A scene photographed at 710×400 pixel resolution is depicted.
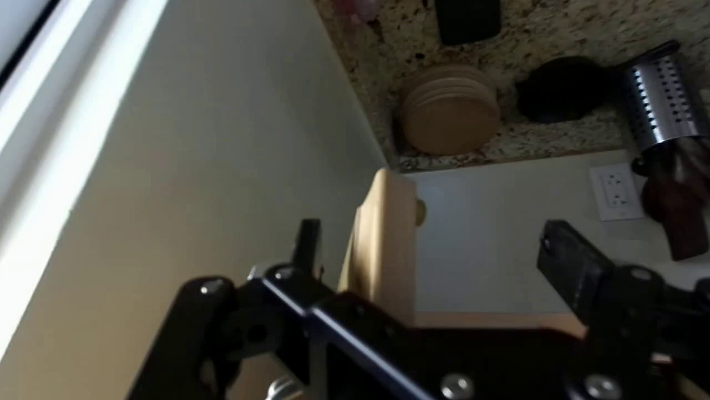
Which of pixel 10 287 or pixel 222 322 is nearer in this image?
pixel 222 322

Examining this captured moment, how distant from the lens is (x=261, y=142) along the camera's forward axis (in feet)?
1.288

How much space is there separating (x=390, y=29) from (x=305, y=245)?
64.0 centimetres

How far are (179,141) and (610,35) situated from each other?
2.309 ft

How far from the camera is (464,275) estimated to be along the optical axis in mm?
759

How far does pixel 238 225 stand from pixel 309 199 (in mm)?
150

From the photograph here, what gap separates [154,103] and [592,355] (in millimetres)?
278

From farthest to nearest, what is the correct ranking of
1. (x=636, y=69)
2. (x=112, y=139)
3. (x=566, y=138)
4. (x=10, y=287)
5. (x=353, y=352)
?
(x=566, y=138)
(x=636, y=69)
(x=112, y=139)
(x=10, y=287)
(x=353, y=352)

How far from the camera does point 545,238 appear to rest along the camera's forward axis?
0.159m

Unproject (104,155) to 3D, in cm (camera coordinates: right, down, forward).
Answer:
(-14.4, -2.6, 23.1)

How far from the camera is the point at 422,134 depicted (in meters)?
0.796

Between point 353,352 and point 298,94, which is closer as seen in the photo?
point 353,352

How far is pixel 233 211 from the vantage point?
34.2 cm

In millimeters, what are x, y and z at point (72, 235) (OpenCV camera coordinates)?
(-148, 18, 211)

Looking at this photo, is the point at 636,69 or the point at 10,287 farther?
the point at 636,69

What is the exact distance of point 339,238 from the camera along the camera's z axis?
57.1 cm

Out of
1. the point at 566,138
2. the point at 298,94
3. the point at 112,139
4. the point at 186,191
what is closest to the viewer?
the point at 112,139

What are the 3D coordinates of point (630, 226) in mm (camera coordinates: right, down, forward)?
(469, 43, 700)

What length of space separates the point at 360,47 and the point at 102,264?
0.546 m

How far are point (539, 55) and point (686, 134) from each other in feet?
0.842

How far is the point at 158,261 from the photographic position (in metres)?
0.262

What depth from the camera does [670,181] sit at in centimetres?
63.2

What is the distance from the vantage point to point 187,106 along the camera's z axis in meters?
0.298
